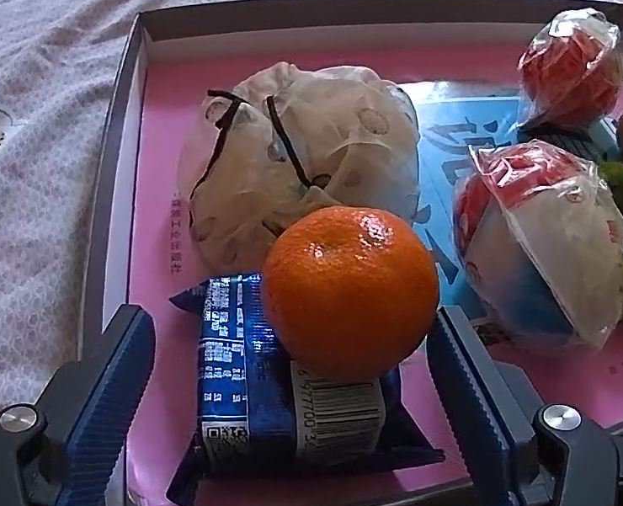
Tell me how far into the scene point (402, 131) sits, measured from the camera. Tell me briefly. About 16.3 centimetres.
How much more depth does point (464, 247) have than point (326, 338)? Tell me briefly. Looks like 3.9 centimetres.
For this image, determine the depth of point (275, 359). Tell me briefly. I'd say 12.7 centimetres.
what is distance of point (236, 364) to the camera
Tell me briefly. Depth: 12.6 centimetres.
